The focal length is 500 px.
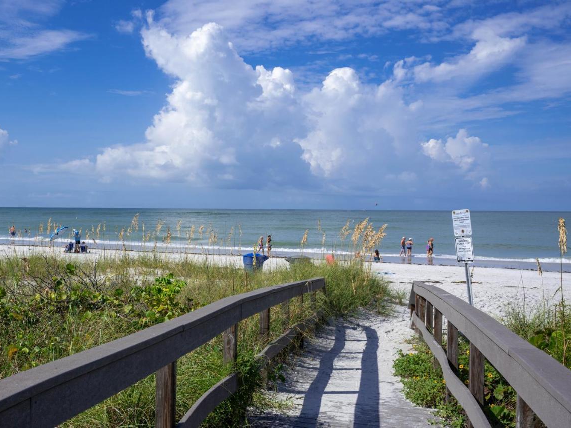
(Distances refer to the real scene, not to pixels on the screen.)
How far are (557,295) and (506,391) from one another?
10.2 meters

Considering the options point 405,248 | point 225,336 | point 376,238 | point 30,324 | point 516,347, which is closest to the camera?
point 516,347

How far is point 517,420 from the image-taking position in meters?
2.47

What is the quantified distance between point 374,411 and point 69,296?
3129mm

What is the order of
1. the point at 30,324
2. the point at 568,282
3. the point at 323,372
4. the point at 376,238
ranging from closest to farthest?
the point at 30,324 → the point at 323,372 → the point at 376,238 → the point at 568,282

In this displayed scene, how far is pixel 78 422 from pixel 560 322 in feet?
14.8

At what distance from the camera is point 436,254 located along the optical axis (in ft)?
120

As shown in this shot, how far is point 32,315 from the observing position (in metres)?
4.71

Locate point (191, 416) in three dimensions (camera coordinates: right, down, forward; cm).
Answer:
(-55, 119, 294)

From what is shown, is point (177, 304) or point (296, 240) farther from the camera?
point (296, 240)

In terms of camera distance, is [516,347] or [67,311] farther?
[67,311]

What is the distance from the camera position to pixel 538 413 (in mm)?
2032

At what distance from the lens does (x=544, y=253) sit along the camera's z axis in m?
38.0

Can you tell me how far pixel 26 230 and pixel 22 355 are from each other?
9212 millimetres

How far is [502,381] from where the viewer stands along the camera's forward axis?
4348mm

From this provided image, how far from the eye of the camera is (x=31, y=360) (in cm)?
393

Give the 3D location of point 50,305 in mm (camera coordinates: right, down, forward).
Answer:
(-2279, 888, 4887)

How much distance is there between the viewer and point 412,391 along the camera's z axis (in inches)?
187

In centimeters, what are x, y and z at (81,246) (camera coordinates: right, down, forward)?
(-847, 137, 2091)

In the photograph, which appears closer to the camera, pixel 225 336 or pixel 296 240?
pixel 225 336

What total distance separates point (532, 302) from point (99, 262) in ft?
31.8

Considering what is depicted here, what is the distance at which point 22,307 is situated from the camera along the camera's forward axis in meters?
4.77

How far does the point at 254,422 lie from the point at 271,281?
3.92 m
